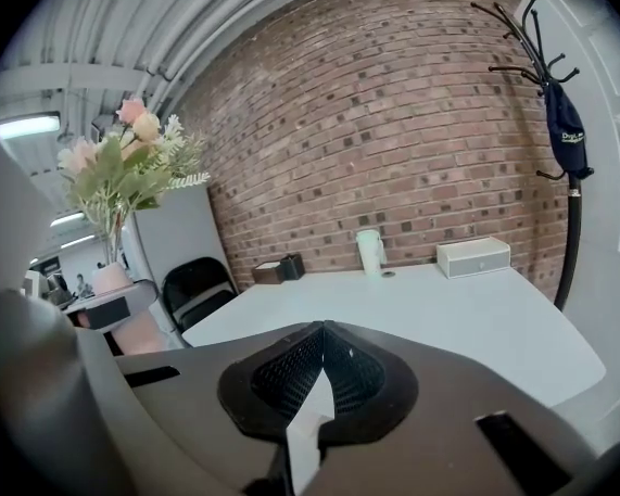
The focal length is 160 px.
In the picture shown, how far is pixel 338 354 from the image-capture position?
8.6cm

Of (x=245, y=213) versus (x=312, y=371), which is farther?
(x=245, y=213)

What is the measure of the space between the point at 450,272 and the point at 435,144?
49.5cm

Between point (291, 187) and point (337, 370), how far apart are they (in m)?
0.82

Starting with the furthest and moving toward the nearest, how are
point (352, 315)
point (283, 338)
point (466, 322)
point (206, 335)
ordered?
point (206, 335) > point (352, 315) > point (466, 322) > point (283, 338)

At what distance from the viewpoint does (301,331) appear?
3.74 inches

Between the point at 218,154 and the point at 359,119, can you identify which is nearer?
the point at 359,119

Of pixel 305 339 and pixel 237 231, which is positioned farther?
pixel 237 231

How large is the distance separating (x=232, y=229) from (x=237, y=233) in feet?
0.16

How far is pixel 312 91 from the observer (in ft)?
1.97

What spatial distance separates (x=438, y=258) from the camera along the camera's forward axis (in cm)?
55.9

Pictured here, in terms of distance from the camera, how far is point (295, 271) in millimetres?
848

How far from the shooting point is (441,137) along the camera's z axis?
1.479 ft

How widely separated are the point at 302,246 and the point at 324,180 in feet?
1.18

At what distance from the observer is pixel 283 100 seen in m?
0.67

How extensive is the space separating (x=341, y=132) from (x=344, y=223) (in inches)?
16.10

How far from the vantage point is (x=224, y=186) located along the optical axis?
1017mm

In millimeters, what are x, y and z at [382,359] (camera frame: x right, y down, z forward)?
(31, 49, 60)

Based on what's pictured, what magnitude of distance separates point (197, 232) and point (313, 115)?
94.6cm

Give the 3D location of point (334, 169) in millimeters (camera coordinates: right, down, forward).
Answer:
(109, -350, 683)

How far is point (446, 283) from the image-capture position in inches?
17.15

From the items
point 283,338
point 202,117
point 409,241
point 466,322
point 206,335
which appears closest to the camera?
point 283,338

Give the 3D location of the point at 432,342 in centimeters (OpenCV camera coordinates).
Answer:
(26.5, 21.1, 27.7)
